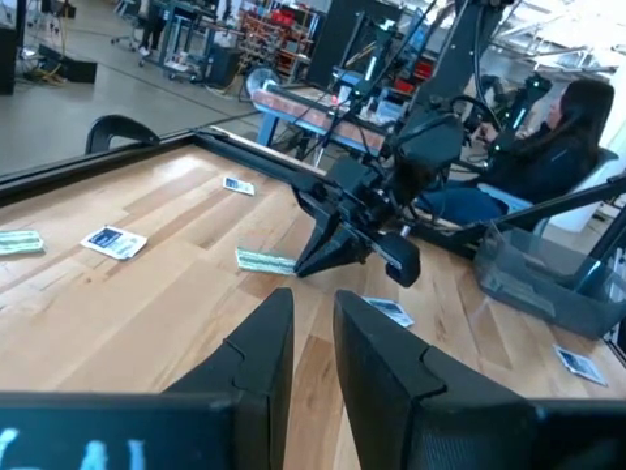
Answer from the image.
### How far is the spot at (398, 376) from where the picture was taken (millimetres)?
about 67 millimetres

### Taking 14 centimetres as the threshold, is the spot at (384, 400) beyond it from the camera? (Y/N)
N

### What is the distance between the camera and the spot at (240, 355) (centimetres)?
about 6.8 centimetres

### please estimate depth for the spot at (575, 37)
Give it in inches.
about 146.0 inches

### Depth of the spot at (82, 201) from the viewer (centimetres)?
about 45.3 centimetres

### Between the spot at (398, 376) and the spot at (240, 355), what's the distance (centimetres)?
about 2.5 centimetres

